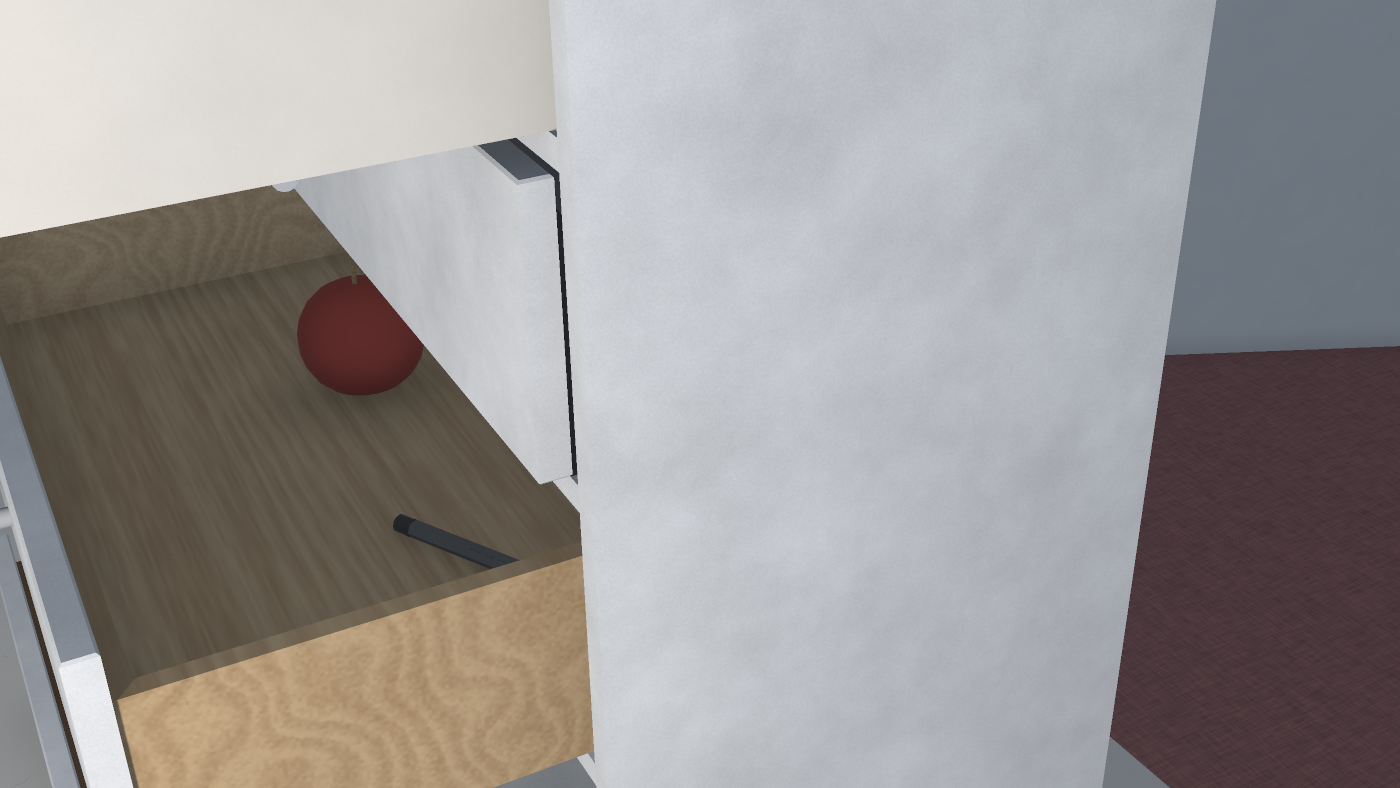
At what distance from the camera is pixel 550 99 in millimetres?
479

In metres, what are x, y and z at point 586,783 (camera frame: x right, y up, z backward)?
(-0.053, -0.181, -0.759)

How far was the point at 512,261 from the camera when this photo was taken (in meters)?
0.505

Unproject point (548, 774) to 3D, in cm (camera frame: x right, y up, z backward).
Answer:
(-7.1, -17.9, -76.5)

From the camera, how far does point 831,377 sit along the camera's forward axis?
55.5 cm

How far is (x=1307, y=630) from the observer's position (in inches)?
84.16

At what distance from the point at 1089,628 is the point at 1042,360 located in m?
0.145

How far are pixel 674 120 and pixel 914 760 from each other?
313 mm

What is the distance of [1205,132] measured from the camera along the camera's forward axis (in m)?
2.599

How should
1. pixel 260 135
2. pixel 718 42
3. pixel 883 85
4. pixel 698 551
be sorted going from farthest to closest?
pixel 698 551 → pixel 883 85 → pixel 718 42 → pixel 260 135

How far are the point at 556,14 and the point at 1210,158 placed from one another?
234.8cm

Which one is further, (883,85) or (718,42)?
(883,85)

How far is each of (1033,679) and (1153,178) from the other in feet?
0.724

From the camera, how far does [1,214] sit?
1.376ft

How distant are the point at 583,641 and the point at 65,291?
0.484m

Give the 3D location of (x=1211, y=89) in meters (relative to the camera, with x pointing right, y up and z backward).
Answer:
(0.805, 0.479, -2.564)

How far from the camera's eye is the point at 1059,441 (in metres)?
0.625

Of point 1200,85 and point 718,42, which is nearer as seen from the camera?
point 718,42

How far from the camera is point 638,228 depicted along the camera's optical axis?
492 mm

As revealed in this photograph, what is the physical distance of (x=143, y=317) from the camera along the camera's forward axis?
914 mm

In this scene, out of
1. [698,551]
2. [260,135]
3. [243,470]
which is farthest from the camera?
[243,470]

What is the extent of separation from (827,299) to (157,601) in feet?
1.078
